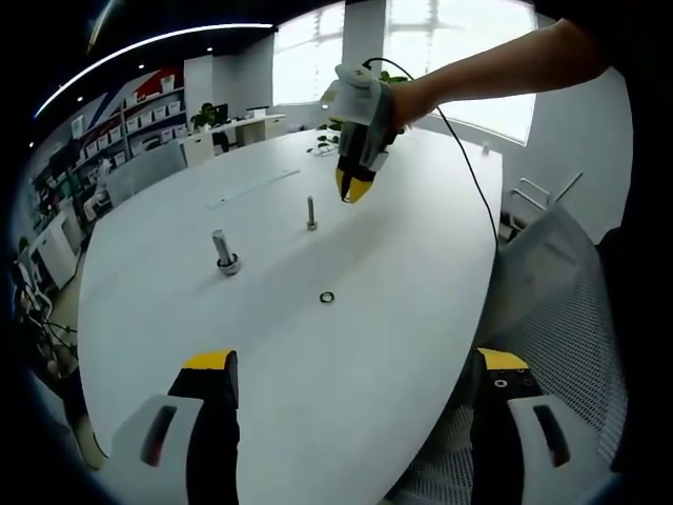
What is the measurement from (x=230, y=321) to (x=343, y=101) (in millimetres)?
287

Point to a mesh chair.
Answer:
(547, 317)

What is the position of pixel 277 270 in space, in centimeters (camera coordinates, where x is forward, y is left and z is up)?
(30.7, 10.1, -1.9)

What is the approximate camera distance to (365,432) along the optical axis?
6.04 inches

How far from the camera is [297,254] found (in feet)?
1.11

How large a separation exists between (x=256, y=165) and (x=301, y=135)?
0.64 m

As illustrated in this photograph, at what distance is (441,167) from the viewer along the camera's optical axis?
76.3 cm

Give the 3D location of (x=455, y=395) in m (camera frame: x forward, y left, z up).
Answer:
(0.177, -0.110, -0.140)

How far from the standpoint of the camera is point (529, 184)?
130.5 cm

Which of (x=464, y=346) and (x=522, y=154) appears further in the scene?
(x=522, y=154)

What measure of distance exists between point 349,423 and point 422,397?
7.5 cm

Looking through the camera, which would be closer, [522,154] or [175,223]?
[175,223]

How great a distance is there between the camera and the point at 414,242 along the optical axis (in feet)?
1.22

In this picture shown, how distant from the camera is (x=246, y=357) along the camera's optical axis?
0.20 m

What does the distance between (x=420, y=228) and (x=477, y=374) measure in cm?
35.1

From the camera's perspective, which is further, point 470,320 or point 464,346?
point 470,320

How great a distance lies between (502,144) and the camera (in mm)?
1648

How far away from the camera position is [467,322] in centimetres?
24.7
